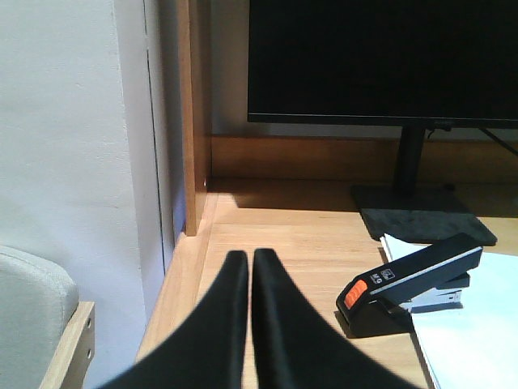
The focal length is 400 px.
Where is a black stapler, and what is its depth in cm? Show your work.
Position in the image: (373, 303)
Edges: (345, 319), (477, 265)
Size in the image = sqrt((477 - 345)**2 + (319 - 265)**2) = 143 px
True size ~ 14.1 cm
Depth = focal length * true size / size in the image = 400 * 14.1 / 143 = 39.4 cm
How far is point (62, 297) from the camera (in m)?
0.48
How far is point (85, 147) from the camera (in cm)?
48.5
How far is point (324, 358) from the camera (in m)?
0.07
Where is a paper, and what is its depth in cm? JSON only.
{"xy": [468, 344], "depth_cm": 37.9}
